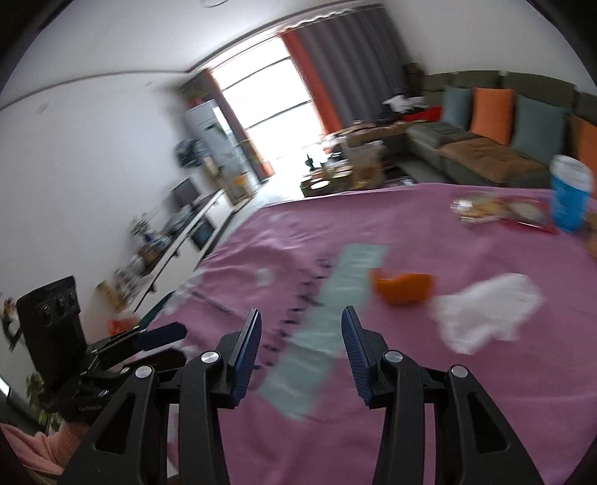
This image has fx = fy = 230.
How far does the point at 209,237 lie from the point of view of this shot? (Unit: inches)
100.1 inches
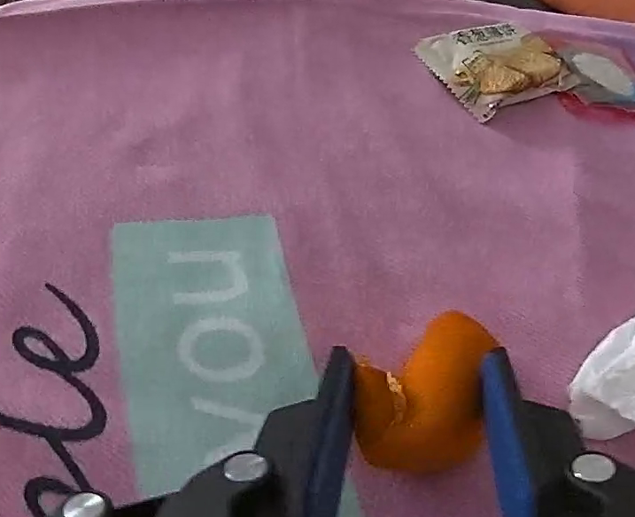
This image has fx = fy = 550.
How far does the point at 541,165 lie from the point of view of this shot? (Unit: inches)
7.9 inches
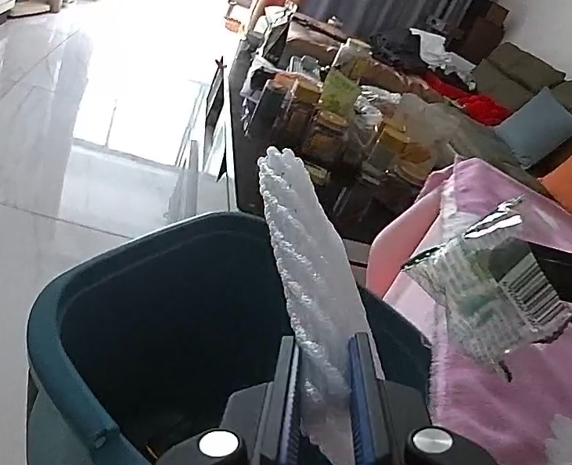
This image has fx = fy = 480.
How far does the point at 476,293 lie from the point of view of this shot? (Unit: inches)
7.4 inches
